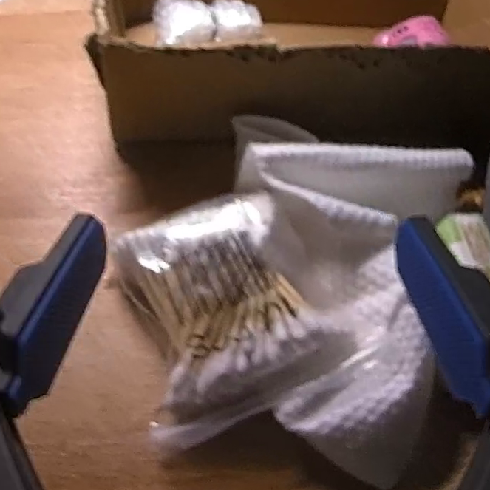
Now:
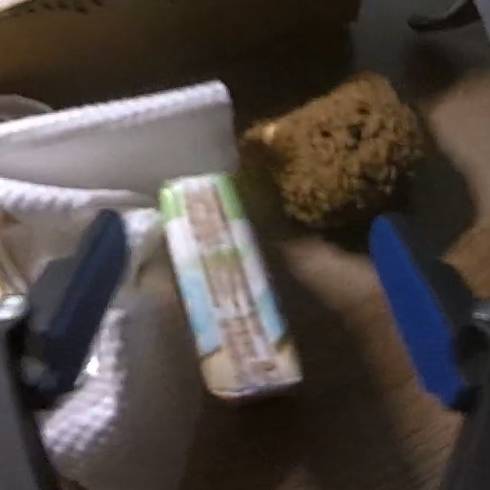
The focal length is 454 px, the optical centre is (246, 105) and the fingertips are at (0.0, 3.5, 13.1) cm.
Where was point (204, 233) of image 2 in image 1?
[476, 253]
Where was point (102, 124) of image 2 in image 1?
[391, 163]
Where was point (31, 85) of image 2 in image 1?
[281, 113]
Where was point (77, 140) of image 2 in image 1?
[369, 172]
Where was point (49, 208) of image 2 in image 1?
[360, 222]
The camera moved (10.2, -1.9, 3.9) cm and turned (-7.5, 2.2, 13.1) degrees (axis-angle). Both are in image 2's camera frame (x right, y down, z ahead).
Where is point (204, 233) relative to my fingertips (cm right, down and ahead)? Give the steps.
In image 1: (476, 253)
Lens distortion: too large to triangulate
Depth ≈ 12.0 cm
Right of the camera = (x − centre x) × depth ÷ focal length = (204 − 246) × 12.0 ÷ 454 = -1.1 cm
Down from the camera = (y − centre y) × depth ÷ focal length = (233 − 105) × 12.0 ÷ 454 = 3.4 cm
From the fingertips = (right, down, depth) − fingertips = (-1.1, 3.4, 12.0) − (0.0, 3.5, 13.1) = (-1.1, -0.1, -1.1) cm
Between the fingers? yes
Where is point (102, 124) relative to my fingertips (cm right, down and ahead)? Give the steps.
In image 1: (391, 163)
Lens distortion: small
Corrected for the turn = (391, 163) rotated by (7.5, -2.2, -13.1) degrees = (374, 72)
Shift in x = 374 − 102 = 272 px
Pixels from centre = 374 − 246 = 128 px
Depth = (focal length × move right − pixels from centre × move ahead) ÷ shift = (454 × 10.2 − 128 × 3.9) ÷ 272 = (4630.8 − 499.2) ÷ 272 = 4131.6 ÷ 272 = 15.2 cm
Right of the camera ≈ -5.0 cm
Down from the camera ≈ 0.7 cm
From the fingertips = (right, down, depth) − fingertips = (-5.0, 0.7, 15.2) − (0.0, 3.5, 13.1) = (-5.0, -2.8, 2.1) cm
Between the fingers? no
